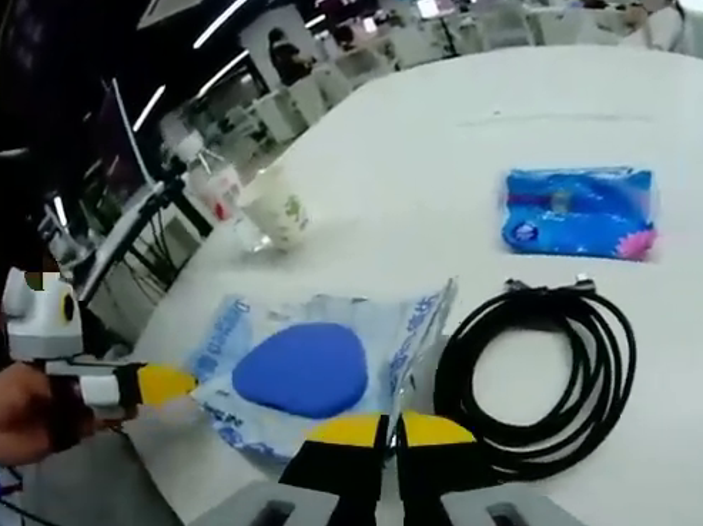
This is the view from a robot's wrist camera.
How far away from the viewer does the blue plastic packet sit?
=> 19.8 cm.
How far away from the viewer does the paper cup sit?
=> 29.6 cm.
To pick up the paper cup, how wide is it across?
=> 5.3 cm.
